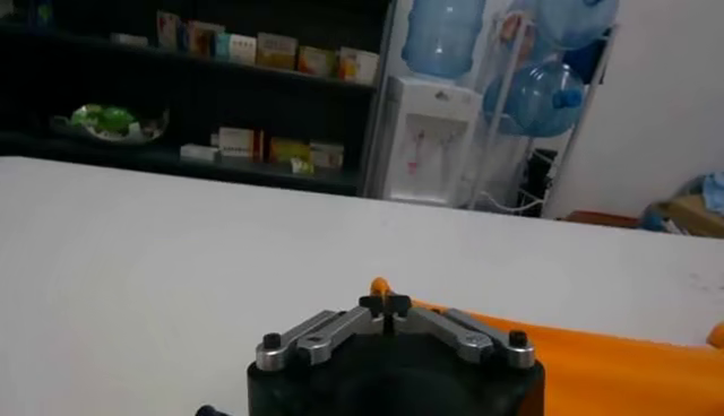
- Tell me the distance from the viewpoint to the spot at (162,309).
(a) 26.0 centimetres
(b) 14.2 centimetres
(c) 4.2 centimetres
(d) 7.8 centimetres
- a
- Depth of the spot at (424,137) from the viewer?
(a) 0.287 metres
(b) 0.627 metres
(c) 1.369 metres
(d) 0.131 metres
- c
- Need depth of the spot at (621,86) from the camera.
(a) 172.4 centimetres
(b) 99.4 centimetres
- a
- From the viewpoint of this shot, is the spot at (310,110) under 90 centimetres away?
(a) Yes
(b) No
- b
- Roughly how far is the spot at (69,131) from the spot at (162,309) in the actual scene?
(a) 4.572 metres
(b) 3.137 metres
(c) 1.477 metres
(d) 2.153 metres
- c
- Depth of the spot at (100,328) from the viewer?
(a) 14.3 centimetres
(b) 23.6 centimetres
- b
